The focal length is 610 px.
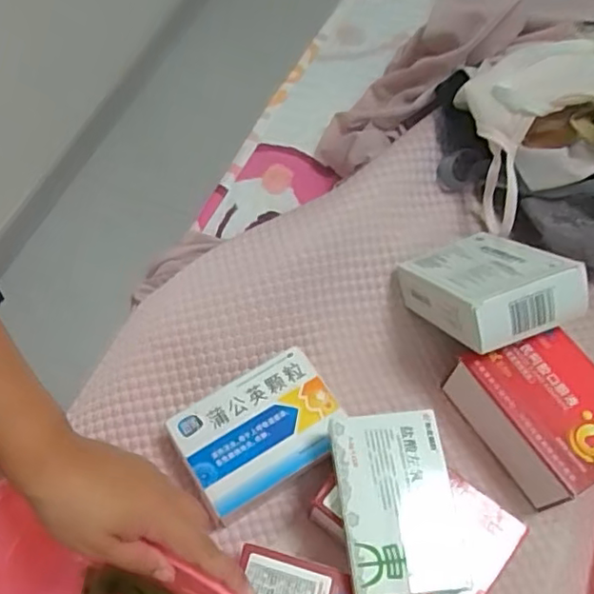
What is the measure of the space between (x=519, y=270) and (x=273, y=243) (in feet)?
0.731

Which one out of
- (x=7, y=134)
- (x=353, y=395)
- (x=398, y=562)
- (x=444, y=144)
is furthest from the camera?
(x=7, y=134)

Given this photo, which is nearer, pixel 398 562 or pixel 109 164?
pixel 398 562

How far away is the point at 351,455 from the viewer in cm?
45.2

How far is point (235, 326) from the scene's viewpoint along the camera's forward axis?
22.63 inches

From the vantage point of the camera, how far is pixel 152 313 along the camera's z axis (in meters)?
0.595

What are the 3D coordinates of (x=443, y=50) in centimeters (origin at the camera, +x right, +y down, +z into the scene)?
(15.4, -26.1, 68.6)

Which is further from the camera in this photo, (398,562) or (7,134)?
(7,134)

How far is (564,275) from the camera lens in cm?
49.6

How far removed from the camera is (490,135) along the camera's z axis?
1.920ft

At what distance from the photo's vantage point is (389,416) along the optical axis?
470mm

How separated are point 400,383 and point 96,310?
0.932 m

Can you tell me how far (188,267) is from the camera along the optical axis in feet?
2.031

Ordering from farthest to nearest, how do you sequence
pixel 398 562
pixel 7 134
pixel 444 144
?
1. pixel 7 134
2. pixel 444 144
3. pixel 398 562

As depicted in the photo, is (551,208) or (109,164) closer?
(551,208)

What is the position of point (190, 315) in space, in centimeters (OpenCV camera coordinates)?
(-10.3, 1.8, 58.0)

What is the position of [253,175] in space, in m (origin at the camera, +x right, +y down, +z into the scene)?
(-0.051, -0.138, 0.707)

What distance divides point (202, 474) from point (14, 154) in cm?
102.0

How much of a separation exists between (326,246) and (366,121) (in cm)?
18.2

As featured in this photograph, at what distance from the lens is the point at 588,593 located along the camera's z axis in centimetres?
49.7

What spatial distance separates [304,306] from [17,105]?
90.5 centimetres

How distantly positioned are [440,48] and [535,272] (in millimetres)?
308

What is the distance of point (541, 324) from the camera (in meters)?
0.502
